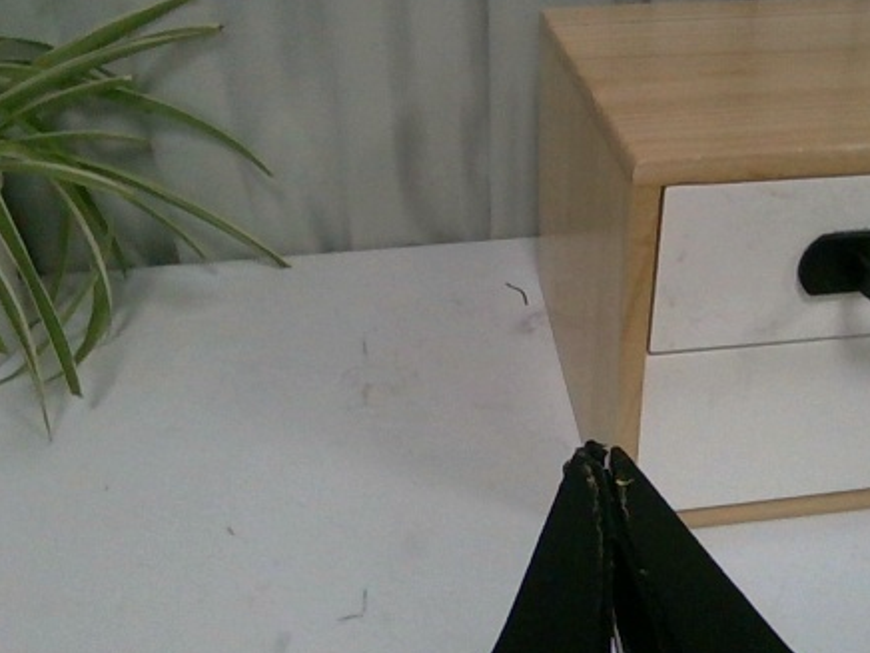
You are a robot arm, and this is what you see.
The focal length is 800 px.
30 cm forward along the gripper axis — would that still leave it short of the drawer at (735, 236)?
No.
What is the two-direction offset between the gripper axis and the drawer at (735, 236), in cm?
Go 8.3 cm to the right and 7.5 cm down.
